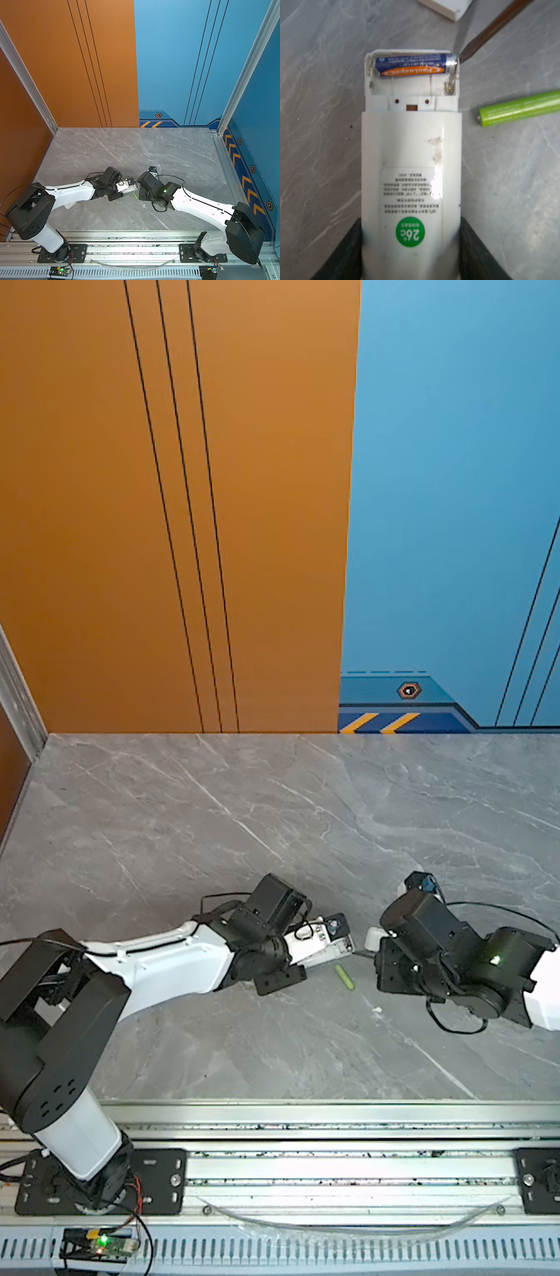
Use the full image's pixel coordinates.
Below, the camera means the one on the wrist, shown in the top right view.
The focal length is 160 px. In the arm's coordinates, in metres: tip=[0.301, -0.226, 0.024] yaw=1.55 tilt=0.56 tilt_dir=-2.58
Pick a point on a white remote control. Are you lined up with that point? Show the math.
White remote control: at (411, 157)
Where the gripper would land: (410, 228)
Error right in the image ≈ 0.005 m
Error up in the image ≈ 0.041 m
Image right, in the arm's axes = (cos(yaw), sin(yaw)) = (cos(1.55), sin(1.55)) = (0.021, 1.000)
Image up, in the arm's axes = (-sin(yaw), cos(yaw)) = (-1.000, 0.021)
Move = error right × image right + error up × image up = 0.005 × (0.021, 1.000) + 0.041 × (-1.000, 0.021) = (-0.041, 0.006) m
New position = tip + move = (0.301, -0.226) + (-0.041, 0.006) = (0.260, -0.220) m
Distance to move = √((-0.041)² + 0.006²) = 0.041 m
Lined up (within 0.02 m)? 0.041 ≥ 0.02, so no
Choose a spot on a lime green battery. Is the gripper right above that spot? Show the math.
Lime green battery: at (529, 105)
Where the gripper would land: (410, 228)
Error right in the image ≈ 0.062 m
Error up in the image ≈ 0.065 m
Image right, in the arm's axes = (cos(yaw), sin(yaw)) = (cos(1.55), sin(1.55)) = (0.021, 1.000)
Image up, in the arm's axes = (-sin(yaw), cos(yaw)) = (-1.000, 0.021)
Move = error right × image right + error up × image up = 0.062 × (0.021, 1.000) + 0.065 × (-1.000, 0.021) = (-0.064, 0.063) m
New position = tip + move = (0.301, -0.226) + (-0.064, 0.063) = (0.237, -0.163) m
Distance to move = √((-0.064)² + 0.063²) = 0.090 m
Lined up (within 0.02 m)? 0.090 ≥ 0.02, so no
